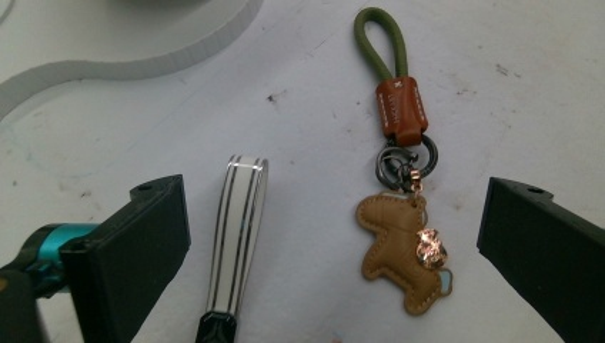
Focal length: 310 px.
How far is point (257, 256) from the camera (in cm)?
15.2
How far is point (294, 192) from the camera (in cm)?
16.4
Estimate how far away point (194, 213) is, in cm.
16.0
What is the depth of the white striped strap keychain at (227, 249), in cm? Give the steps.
Physical size ~ 1.8 cm
Endpoints: (213, 247), (252, 254)
Size in the image = sqrt((252 - 213)**2 + (254 - 247)**2) = 40 px
Depth = focal length * physical size / size in the image = 310 * 1.8 / 40 = 13.9 cm
